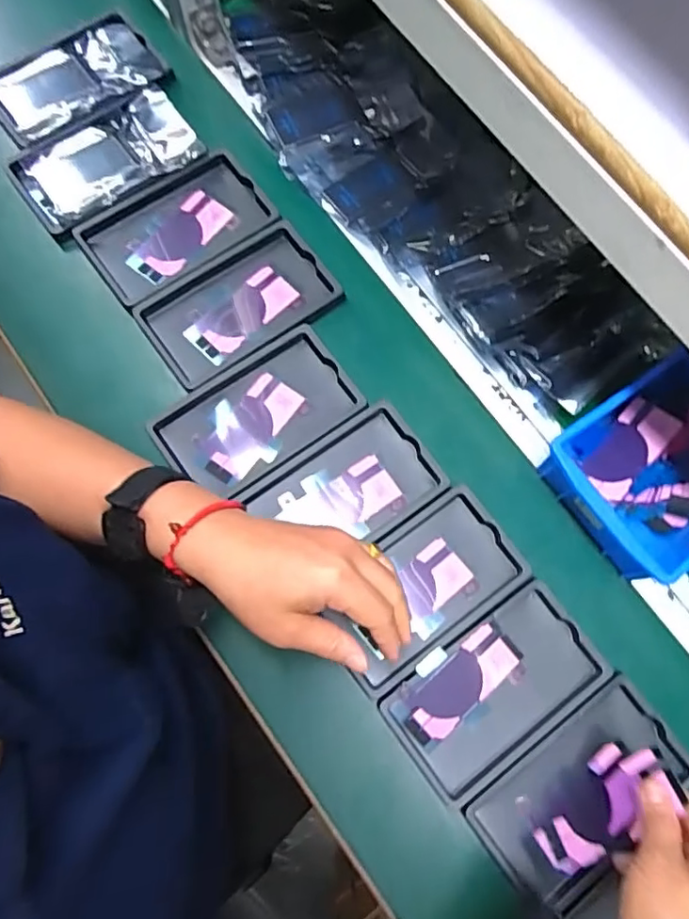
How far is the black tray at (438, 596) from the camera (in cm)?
45.8
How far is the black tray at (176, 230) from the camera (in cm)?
52.1
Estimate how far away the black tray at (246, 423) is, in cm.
48.7
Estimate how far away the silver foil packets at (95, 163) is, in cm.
53.6
